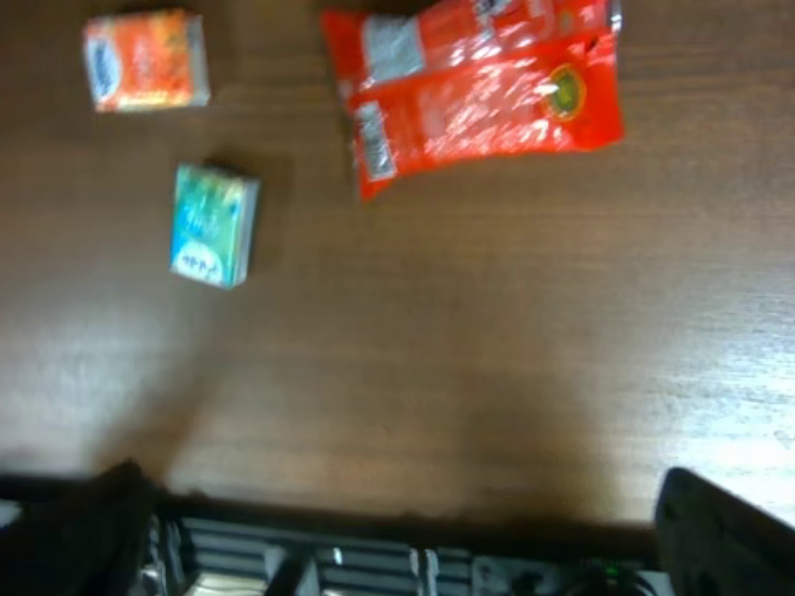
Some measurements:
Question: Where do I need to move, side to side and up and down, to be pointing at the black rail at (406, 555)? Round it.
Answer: Right by 0 cm, down by 30 cm

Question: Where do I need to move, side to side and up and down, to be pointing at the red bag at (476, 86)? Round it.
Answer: Right by 4 cm, up by 5 cm

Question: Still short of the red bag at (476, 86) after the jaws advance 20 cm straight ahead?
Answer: Yes

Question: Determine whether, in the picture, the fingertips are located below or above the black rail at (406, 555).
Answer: Above

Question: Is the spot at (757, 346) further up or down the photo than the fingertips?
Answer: Up

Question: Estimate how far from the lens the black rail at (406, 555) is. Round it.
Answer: 43 cm

